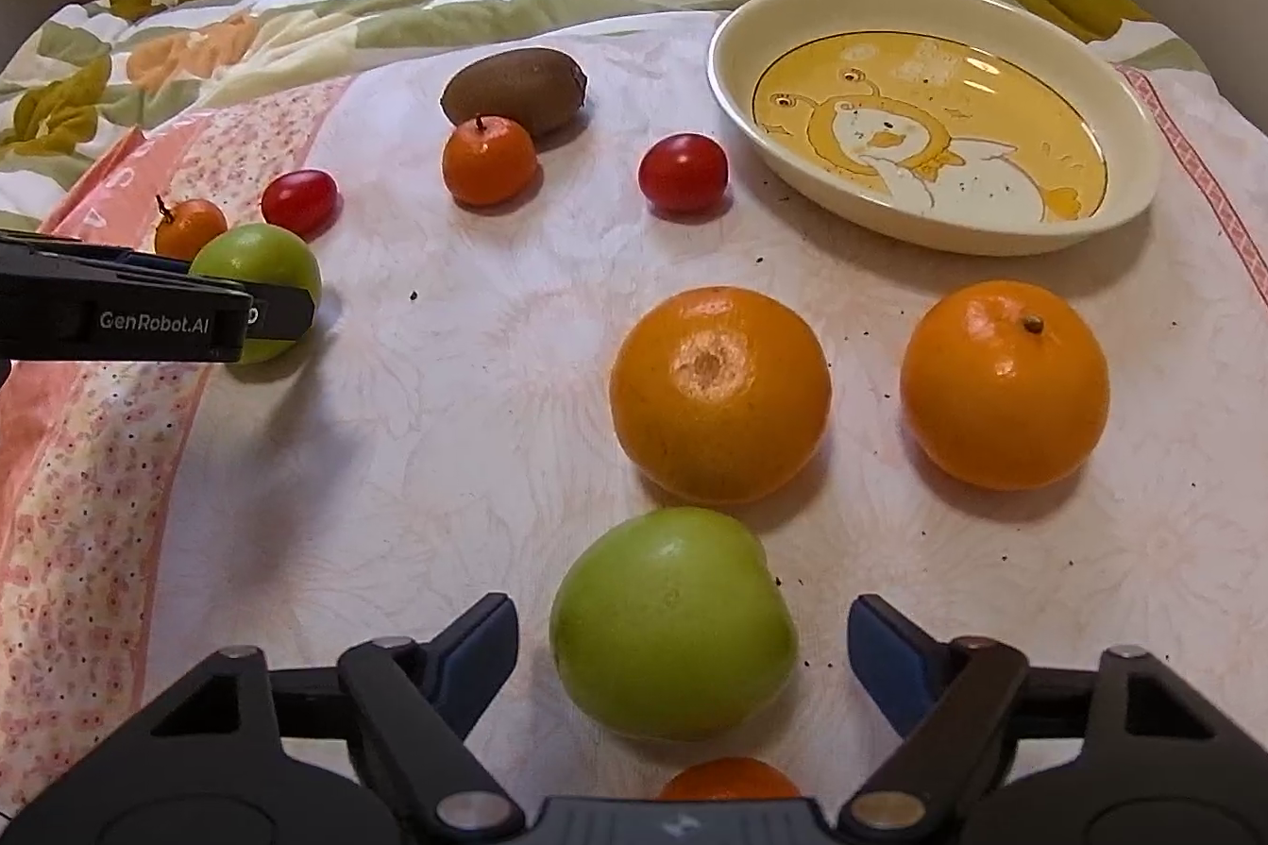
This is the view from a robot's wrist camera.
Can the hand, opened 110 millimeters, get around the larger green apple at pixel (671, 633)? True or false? true
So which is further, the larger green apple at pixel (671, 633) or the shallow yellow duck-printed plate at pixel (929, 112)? shallow yellow duck-printed plate
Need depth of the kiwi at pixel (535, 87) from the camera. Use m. 0.27
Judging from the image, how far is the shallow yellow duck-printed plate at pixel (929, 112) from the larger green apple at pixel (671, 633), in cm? 26
